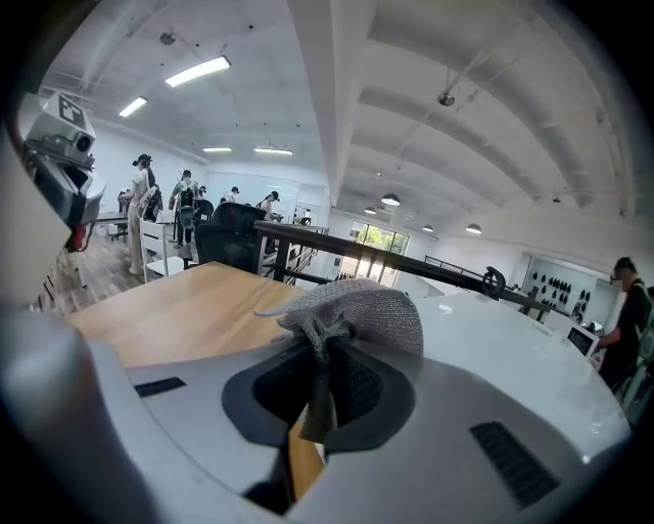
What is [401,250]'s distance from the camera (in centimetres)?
625.7

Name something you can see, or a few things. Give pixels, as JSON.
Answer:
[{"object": "cloth", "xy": [358, 307]}, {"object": "table", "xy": [184, 307]}]

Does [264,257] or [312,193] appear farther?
[312,193]

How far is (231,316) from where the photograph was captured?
1.316 feet

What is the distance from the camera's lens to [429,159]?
3.153 metres

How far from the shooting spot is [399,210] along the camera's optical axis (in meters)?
5.709

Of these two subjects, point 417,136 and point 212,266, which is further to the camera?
point 417,136

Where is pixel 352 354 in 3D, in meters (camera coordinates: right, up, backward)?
(0.013, -0.050, -0.074)

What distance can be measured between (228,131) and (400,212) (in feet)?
22.489

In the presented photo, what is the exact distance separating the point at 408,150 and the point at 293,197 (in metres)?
3.710

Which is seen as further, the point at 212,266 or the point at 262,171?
the point at 262,171

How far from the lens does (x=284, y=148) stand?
4.317 m

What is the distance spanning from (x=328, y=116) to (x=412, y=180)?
4210 millimetres

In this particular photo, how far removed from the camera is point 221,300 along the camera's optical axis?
0.455 metres

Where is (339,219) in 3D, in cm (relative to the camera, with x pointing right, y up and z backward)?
(54.0, 166.4, -626.3)

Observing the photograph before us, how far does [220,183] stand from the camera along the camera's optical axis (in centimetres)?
480.0

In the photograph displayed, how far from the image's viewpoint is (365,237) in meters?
6.260

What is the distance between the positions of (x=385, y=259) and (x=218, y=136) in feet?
21.756
